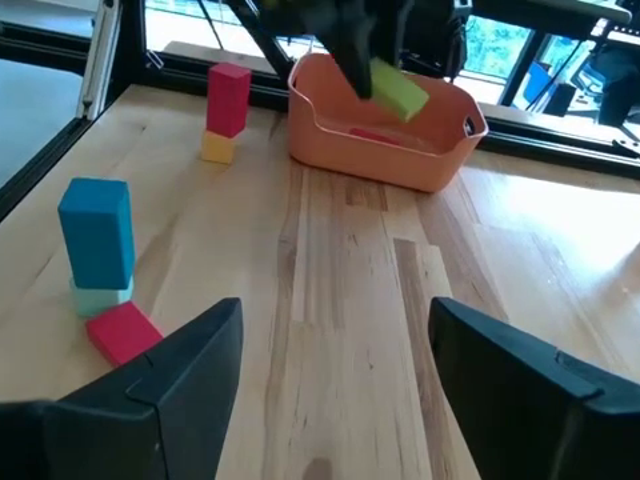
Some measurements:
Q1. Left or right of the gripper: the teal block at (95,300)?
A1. Left.

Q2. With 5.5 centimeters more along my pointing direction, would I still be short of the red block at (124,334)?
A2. Yes.

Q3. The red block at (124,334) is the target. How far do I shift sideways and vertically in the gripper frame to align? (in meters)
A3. 0.116 meters left; 0.087 meters down.

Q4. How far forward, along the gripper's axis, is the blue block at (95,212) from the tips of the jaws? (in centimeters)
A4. About 11.8 centimeters.

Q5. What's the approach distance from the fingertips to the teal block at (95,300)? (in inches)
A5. About 5.5 inches.

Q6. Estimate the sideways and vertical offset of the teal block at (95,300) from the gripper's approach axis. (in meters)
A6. 0.138 meters left; 0.072 meters down.

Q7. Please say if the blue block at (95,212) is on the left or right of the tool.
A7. Left.

